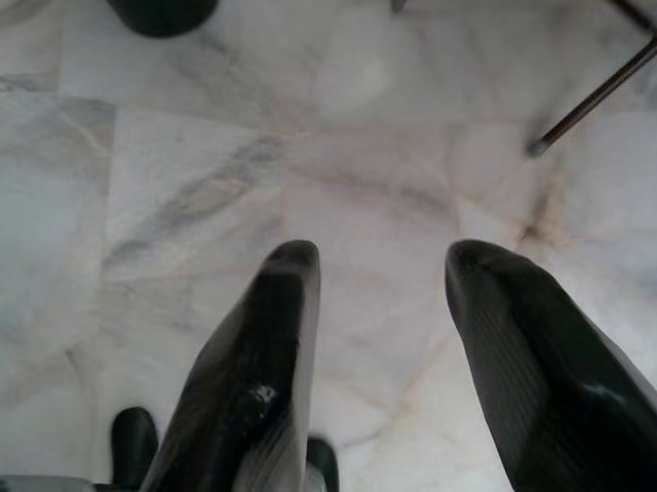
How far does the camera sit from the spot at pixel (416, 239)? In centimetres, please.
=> 73.3 centimetres
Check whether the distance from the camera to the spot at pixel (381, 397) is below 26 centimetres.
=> No
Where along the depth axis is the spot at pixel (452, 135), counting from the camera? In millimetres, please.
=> 826 millimetres
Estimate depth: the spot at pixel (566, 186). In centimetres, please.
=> 77.8 centimetres
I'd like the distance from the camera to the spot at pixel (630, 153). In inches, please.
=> 31.6 inches
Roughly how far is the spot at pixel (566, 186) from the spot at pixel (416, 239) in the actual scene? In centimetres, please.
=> 31.5 centimetres
